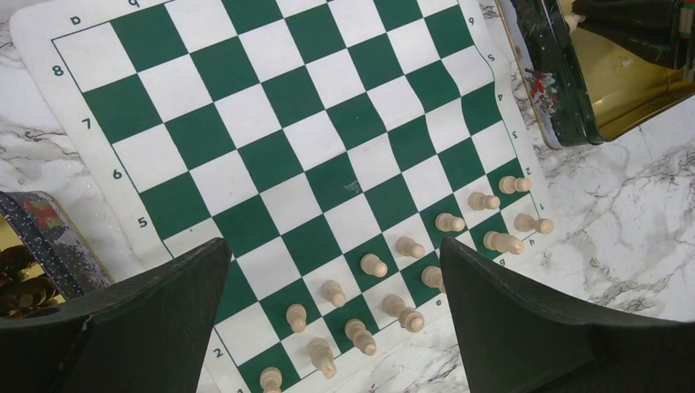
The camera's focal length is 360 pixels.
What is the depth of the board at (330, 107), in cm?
28.9
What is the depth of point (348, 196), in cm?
28.5
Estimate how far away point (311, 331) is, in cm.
28.2
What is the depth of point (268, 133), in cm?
26.6
